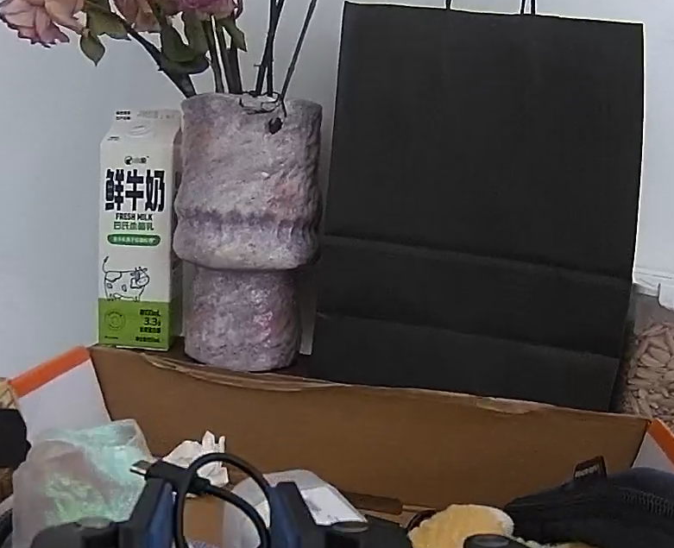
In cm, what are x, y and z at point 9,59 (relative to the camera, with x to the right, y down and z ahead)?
(-39.5, -28.1, 70.1)

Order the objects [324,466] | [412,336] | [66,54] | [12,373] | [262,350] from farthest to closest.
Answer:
[12,373], [66,54], [262,350], [412,336], [324,466]

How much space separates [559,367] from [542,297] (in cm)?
5.7

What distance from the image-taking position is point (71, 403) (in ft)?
1.049

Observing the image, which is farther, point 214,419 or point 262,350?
point 262,350

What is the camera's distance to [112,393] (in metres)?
0.354

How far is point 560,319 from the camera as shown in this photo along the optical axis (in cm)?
48.7

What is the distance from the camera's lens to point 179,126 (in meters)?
0.588

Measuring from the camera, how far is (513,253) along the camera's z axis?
0.495 m

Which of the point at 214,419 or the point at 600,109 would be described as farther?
the point at 600,109

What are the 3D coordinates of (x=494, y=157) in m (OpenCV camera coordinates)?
(0.126, -0.093, 0.494)

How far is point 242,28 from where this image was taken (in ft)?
1.776

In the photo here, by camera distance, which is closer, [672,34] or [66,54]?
[672,34]

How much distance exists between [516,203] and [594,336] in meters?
0.120

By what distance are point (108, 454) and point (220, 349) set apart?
1.183ft

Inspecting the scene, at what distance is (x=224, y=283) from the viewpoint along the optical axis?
0.556 metres

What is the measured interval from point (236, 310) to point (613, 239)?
1.061 feet

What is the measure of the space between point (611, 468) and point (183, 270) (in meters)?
0.439

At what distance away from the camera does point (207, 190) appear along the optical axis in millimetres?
532

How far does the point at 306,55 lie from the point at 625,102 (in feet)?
0.998

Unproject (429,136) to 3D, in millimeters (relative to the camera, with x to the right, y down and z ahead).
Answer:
(76, -110, 506)

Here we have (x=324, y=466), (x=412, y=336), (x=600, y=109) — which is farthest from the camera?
(x=412, y=336)

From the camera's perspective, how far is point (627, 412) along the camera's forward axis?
491 millimetres
